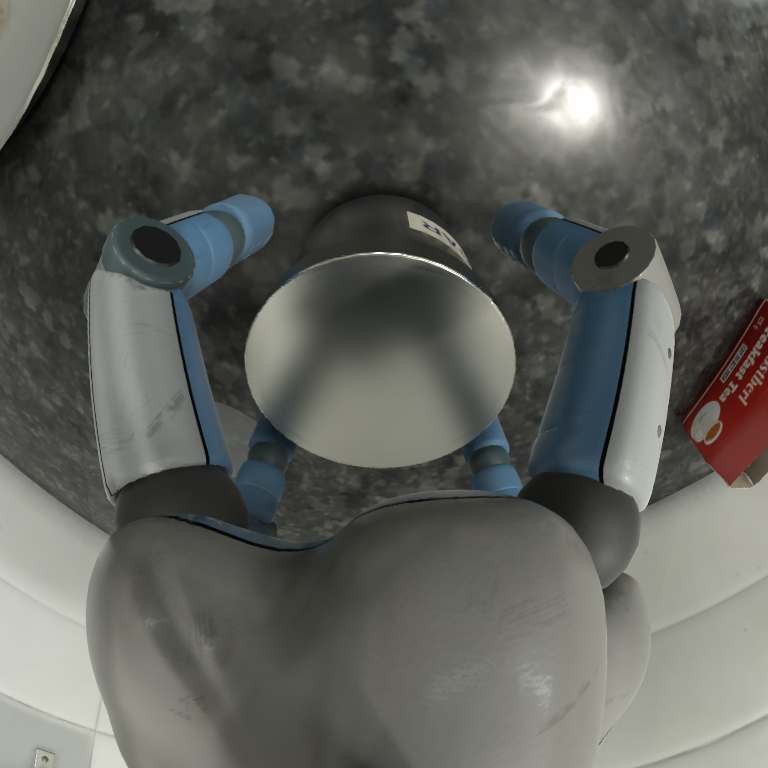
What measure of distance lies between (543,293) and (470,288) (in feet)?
0.405

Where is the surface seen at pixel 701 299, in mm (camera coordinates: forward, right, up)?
(200, 220, 59)

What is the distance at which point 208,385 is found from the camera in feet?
0.212

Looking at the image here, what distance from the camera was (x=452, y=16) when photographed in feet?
0.374

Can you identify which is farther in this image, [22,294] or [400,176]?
[22,294]

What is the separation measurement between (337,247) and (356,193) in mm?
85

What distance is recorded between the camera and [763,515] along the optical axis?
26.4cm

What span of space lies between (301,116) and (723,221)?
255mm

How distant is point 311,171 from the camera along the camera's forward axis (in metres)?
0.165

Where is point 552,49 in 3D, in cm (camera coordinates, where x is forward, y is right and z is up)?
(12.0, 7.8, 15.5)

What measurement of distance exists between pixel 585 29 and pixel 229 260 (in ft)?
0.630

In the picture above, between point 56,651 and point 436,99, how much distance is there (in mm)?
667

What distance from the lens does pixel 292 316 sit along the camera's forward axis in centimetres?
11.2

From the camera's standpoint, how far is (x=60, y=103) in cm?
12.0

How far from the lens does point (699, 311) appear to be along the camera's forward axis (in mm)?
206

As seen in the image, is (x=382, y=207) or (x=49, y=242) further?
(x=49, y=242)

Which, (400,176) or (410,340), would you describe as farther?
(400,176)

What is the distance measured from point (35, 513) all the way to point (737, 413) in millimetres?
781

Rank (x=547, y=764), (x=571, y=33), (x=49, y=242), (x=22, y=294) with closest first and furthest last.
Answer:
1. (x=547, y=764)
2. (x=571, y=33)
3. (x=49, y=242)
4. (x=22, y=294)

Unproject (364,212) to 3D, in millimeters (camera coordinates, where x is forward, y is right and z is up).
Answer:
(146, -8, 70)

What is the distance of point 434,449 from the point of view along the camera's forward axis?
15.1cm

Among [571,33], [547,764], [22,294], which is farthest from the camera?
[22,294]

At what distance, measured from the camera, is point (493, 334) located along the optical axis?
0.116m
